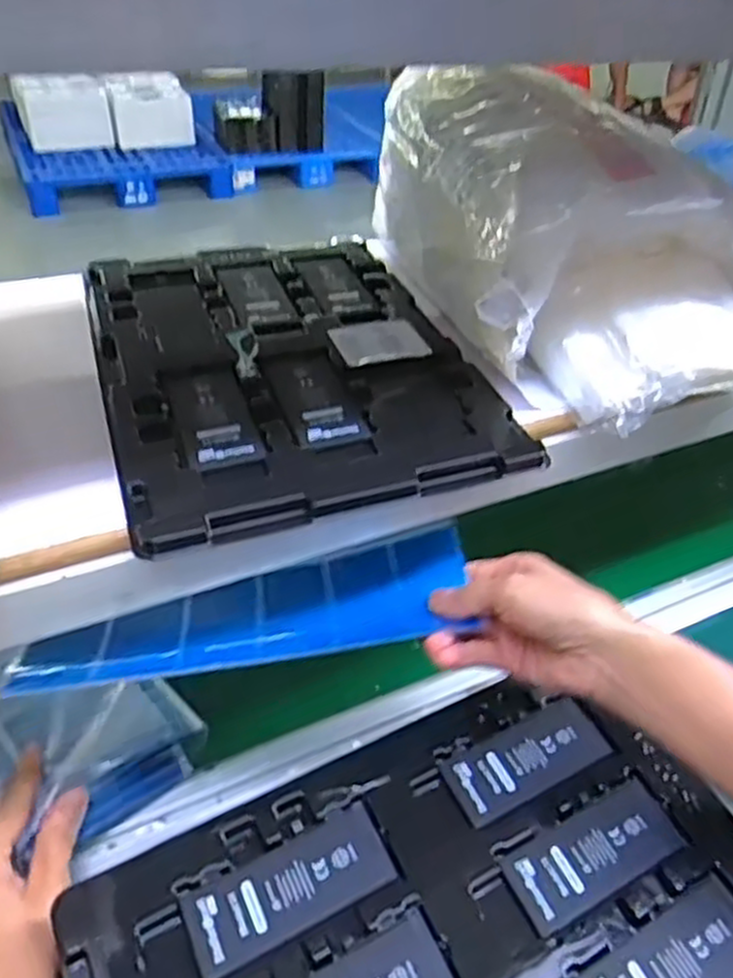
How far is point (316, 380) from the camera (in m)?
0.53
